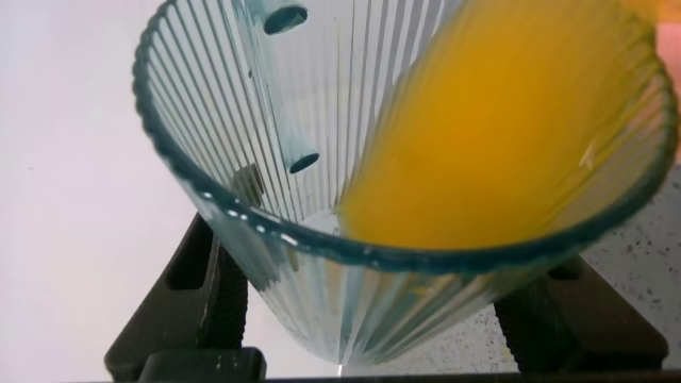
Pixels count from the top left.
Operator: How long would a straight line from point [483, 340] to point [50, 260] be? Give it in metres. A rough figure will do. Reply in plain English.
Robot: A string stretched from point [483, 340] to point [50, 260] would measure 0.41m.
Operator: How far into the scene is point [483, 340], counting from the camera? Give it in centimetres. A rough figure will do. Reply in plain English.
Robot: Point [483, 340] appears at a camera distance of 26cm.
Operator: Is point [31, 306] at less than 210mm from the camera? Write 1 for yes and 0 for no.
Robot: 0
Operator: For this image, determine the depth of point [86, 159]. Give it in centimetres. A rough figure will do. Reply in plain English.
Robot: In camera coordinates, point [86, 159] has a depth of 33cm.
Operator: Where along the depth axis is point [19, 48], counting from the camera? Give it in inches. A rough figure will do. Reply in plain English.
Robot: The distance between the lens and point [19, 48] is 12in.
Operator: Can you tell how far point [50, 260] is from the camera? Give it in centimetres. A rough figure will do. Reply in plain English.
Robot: Point [50, 260] has a depth from the camera of 34cm.
